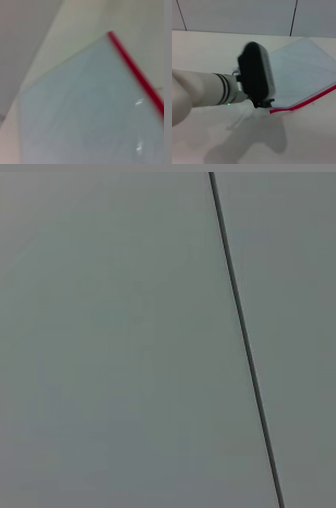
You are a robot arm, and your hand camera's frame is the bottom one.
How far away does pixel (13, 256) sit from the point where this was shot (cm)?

34.4 centimetres.

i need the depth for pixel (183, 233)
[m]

0.383 metres.

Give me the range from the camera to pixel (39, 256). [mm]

350 millimetres.

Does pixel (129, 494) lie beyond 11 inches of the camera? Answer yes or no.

Yes.

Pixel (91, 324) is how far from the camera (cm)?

35.9 centimetres.

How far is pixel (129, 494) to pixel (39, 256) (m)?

0.139 metres.

